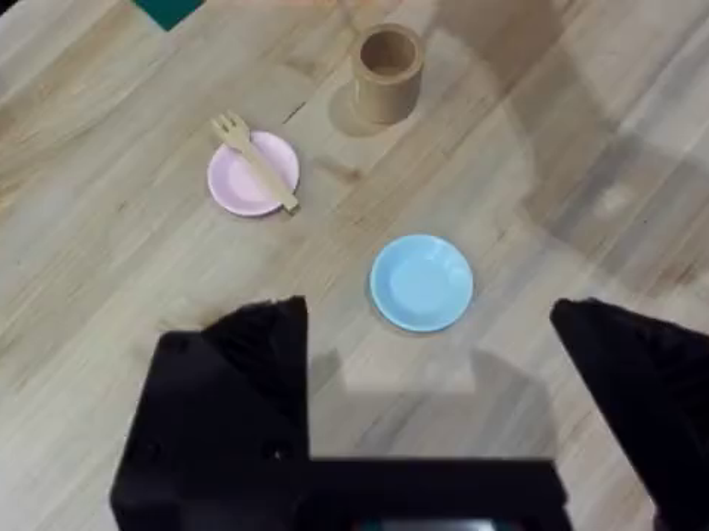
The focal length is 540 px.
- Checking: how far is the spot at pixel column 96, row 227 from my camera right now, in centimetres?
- Approximately 45.4 cm.
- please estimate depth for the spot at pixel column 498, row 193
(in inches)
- I'd estimate 18.2 in.
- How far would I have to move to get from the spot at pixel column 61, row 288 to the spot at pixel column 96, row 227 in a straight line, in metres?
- My estimate is 0.060 m.
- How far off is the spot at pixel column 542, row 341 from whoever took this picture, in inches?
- That's 16.7 in.
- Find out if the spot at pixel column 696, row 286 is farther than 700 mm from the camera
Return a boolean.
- false
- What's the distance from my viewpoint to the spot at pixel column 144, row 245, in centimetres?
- That's 44.8 cm.
